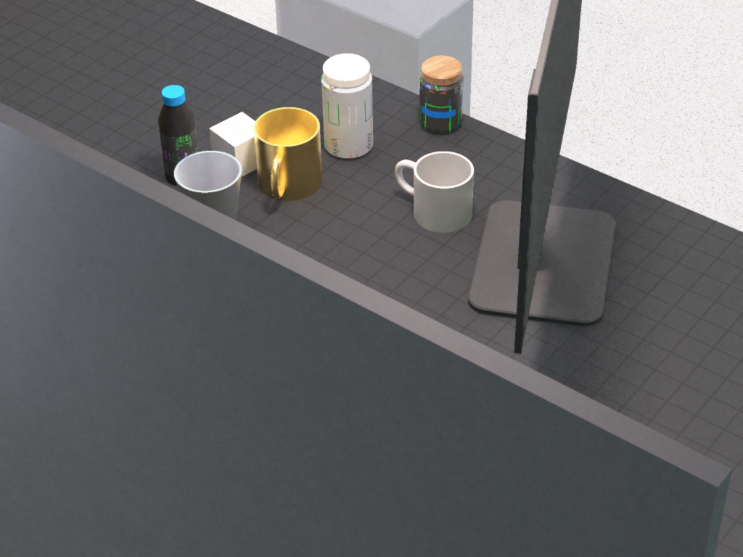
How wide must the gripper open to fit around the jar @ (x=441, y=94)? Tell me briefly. Maybe 0.06 metres.
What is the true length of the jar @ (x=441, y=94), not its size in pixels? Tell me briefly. It measures roughly 0.11 metres.
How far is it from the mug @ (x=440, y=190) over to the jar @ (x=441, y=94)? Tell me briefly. I get 0.21 metres.
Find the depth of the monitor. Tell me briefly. Roughly 2.09 metres from the viewpoint.
